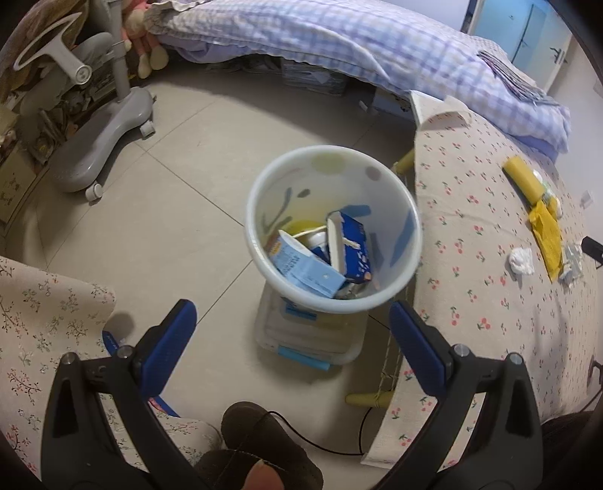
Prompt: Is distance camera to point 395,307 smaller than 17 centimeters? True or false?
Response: True.

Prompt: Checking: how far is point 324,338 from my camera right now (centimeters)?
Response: 34.6 centimeters.

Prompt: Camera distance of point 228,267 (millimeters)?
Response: 518 millimeters.

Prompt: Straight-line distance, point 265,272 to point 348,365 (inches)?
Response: 14.5 inches.

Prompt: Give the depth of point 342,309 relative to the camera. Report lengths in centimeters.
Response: 18.8 centimeters.

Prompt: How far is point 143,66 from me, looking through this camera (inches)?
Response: 32.4 inches.

